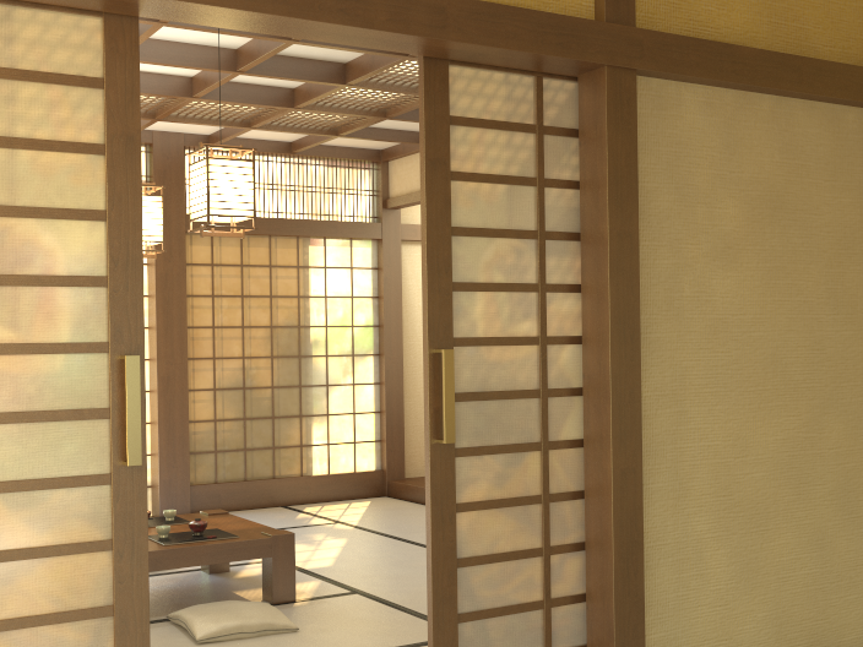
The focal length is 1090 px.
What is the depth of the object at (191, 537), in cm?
553.3
